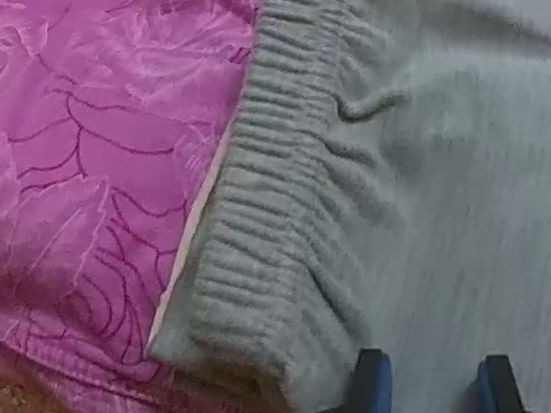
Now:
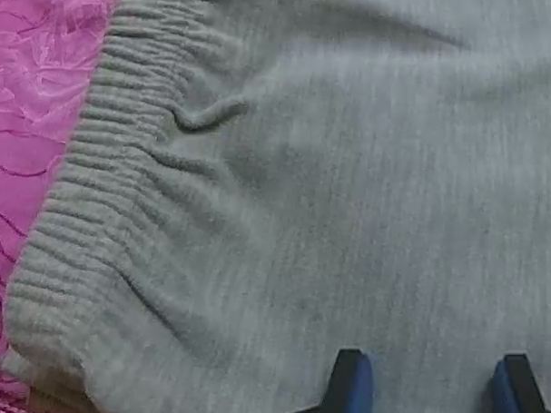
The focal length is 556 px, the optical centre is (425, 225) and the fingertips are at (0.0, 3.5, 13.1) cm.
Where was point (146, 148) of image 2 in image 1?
[318, 136]
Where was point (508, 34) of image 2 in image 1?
out of view
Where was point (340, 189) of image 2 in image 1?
[494, 177]
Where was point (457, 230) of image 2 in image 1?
out of view
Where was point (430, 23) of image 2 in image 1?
[549, 28]
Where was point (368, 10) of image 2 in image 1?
[496, 13]
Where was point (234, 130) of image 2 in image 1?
[390, 120]
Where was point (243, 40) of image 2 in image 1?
[389, 34]
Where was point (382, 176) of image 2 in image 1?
[531, 165]
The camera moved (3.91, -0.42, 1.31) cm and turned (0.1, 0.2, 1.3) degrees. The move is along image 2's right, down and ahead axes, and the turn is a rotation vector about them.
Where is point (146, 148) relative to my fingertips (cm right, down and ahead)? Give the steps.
Match in image 1: (318, 136)
Lens distortion: too large to triangulate
Estimated depth: about 12.5 cm
Right of the camera: about -7.0 cm
Down from the camera: about -1.9 cm
Offset = (right, down, depth) - fingertips = (-7.0, -1.9, 12.5) - (0.0, 3.5, 13.1) = (-7.0, -5.4, -0.6) cm
Would closing now pinch that exact spot? no
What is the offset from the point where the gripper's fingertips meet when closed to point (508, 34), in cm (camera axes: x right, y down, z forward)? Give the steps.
Match in image 1: out of view, so can't triangulate
Estimated depth: about 16.8 cm
Right of the camera: about 2.6 cm
Down from the camera: about -6.1 cm
Offset = (right, down, depth) - fingertips = (2.6, -6.1, 16.8) - (0.0, 3.5, 13.1) = (2.6, -9.6, 3.7) cm
Would closing now pinch that exact spot? no
